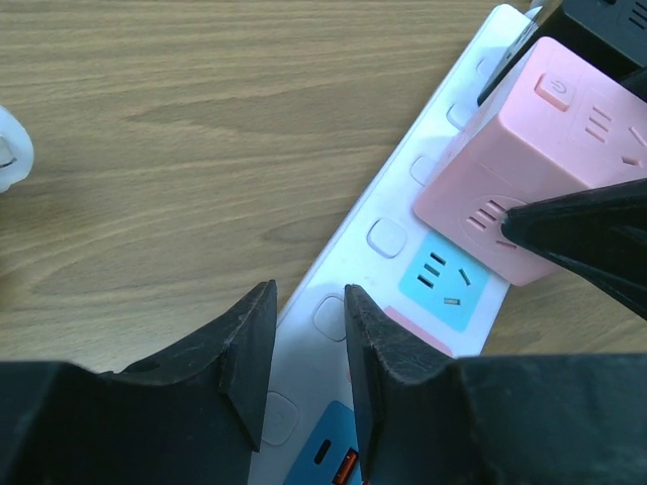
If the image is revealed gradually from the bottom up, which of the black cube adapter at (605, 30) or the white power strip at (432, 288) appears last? the black cube adapter
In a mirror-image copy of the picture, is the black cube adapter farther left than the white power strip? yes
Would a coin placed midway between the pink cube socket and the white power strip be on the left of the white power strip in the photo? no
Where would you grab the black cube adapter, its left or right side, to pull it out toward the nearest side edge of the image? right
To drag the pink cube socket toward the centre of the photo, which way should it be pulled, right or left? left
